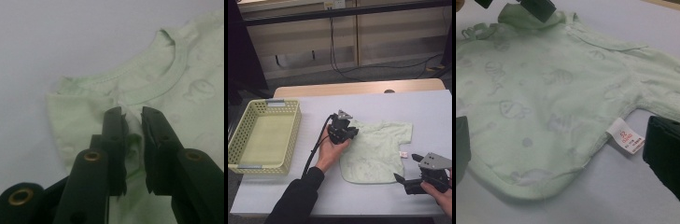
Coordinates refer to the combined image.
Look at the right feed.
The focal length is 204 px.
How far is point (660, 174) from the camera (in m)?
0.085
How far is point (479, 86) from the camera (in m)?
0.203
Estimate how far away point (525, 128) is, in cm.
16.8
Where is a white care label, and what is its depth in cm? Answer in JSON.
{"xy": [626, 135], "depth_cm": 16.1}
